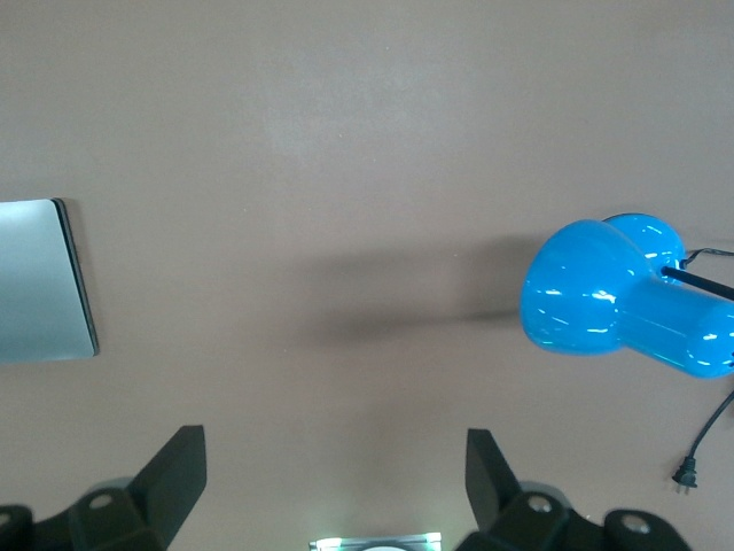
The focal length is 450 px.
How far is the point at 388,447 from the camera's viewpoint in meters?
0.625

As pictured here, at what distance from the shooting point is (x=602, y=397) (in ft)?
1.973

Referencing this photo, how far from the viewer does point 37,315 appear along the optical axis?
578 millimetres

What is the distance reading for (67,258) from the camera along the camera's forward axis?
0.558 meters

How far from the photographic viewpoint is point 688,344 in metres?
0.274

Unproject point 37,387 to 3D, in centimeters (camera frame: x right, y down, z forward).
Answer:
(-46.4, 15.4, 61.3)

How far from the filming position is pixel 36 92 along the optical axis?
20.51 inches

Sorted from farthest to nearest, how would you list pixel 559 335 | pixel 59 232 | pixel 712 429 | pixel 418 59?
1. pixel 712 429
2. pixel 59 232
3. pixel 418 59
4. pixel 559 335

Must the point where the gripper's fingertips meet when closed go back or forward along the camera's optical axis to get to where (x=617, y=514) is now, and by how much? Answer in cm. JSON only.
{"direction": "back", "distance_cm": 6.5}

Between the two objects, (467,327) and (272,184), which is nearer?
(272,184)

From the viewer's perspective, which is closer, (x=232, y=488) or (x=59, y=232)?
(x=59, y=232)

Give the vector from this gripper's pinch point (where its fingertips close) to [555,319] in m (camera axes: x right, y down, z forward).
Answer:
(0.152, -0.028, 0.172)

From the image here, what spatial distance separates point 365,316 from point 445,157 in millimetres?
222

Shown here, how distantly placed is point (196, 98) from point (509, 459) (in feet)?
2.060

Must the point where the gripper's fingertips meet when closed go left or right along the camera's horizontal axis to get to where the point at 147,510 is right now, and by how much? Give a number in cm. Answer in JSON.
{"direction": "left", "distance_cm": 4.6}

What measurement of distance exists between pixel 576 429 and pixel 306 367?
0.383m

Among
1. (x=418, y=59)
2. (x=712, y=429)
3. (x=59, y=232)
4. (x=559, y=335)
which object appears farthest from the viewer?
(x=712, y=429)

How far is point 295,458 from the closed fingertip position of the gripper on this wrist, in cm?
51.8

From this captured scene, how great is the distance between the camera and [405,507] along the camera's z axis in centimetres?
65.0

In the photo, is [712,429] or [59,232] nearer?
[59,232]

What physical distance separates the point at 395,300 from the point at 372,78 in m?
0.268

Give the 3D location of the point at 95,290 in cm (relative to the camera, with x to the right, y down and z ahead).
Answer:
(-36.0, 1.8, 57.8)

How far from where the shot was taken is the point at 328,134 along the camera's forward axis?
20.72 inches

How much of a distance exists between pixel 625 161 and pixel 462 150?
0.196 m

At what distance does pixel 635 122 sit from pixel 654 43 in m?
0.085

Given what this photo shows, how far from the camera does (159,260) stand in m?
0.566

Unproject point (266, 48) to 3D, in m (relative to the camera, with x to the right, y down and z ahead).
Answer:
(-0.118, -0.262, 0.506)
